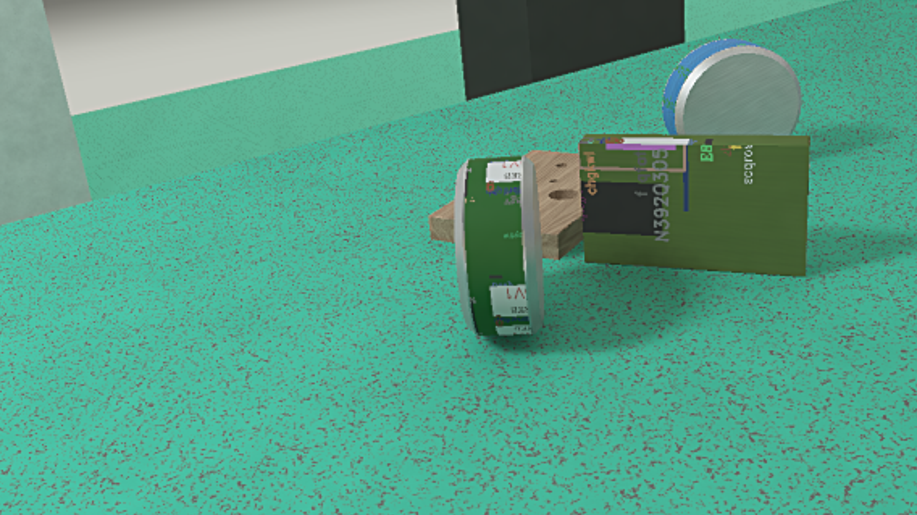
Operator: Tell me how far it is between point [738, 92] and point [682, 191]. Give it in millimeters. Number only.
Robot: 158
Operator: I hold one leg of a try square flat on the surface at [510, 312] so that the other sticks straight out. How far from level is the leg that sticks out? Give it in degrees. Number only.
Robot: 22
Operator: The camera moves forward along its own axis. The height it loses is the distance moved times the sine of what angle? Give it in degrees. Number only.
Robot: 24
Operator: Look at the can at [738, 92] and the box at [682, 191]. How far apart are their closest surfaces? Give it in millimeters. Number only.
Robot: 125
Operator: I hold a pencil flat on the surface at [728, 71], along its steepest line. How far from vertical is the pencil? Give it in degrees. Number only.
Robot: 0
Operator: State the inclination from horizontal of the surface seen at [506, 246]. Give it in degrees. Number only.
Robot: 67
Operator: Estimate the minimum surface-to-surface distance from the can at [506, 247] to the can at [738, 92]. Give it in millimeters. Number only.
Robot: 179
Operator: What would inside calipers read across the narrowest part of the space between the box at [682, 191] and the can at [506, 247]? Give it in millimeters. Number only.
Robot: 36
